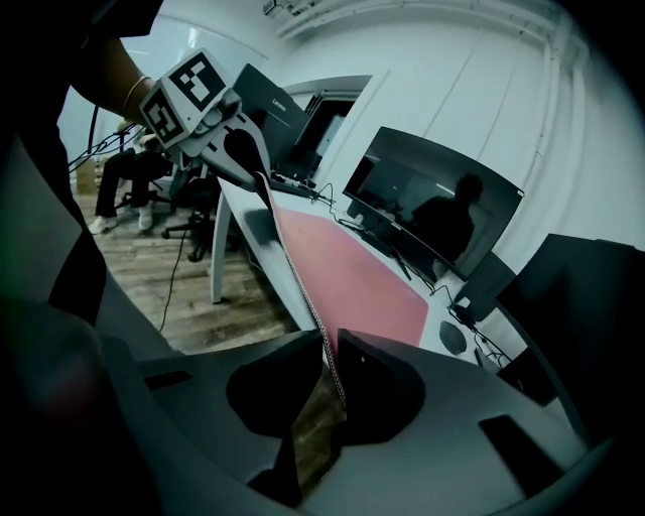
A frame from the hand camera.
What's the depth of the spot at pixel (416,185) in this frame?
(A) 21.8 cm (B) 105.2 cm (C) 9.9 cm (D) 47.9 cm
D
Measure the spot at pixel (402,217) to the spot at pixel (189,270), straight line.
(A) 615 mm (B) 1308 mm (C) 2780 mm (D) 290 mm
B
